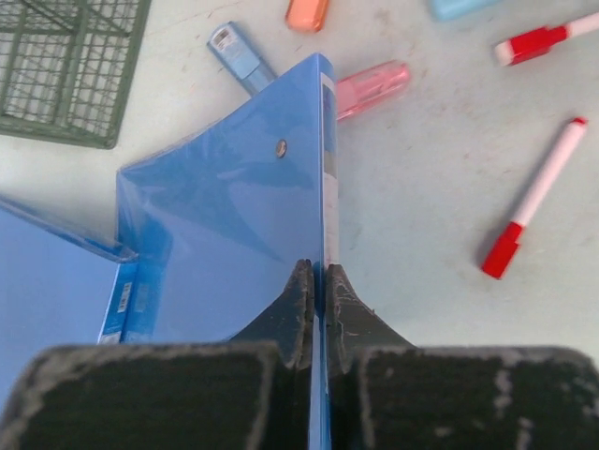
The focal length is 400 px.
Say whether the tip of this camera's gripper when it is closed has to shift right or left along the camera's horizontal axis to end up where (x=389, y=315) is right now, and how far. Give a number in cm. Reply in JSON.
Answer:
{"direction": "right", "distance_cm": 4.7}

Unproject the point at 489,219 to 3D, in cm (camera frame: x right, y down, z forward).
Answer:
(11.6, -0.3, 23.6)

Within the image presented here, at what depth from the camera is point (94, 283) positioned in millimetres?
290

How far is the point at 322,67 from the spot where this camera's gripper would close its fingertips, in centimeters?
8.2

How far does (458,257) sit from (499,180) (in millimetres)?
53

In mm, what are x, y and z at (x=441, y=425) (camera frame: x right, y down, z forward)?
(11, 15, 29)

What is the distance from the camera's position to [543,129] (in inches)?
9.11

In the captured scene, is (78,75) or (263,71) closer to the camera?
(263,71)

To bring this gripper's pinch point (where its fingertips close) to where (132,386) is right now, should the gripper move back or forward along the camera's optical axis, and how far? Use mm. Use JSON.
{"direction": "back", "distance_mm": 116}

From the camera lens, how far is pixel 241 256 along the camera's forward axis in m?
0.23

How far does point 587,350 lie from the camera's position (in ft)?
0.69

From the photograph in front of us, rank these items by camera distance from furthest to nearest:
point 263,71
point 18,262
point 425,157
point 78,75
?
1. point 78,75
2. point 18,262
3. point 263,71
4. point 425,157

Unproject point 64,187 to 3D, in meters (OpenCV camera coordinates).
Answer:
(-0.195, -0.032, 0.348)

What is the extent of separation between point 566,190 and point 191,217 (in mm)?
231

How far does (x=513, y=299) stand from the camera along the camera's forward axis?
8.92 inches

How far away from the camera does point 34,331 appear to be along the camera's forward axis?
311 mm

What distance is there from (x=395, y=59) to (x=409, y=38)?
0.02 m

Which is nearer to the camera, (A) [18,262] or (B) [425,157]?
(B) [425,157]

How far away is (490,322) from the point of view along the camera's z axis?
0.23m

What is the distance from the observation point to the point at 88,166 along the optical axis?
1.122 feet

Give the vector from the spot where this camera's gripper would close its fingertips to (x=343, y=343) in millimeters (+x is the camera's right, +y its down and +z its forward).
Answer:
(-1, 5, -71)

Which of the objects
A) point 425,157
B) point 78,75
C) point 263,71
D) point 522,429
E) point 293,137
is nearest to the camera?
point 522,429

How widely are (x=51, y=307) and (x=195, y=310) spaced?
12.1 centimetres

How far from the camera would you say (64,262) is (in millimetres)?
305

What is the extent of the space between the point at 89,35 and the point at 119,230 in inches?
6.93

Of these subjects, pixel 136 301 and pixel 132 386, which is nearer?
pixel 132 386

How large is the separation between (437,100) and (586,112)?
0.09 metres
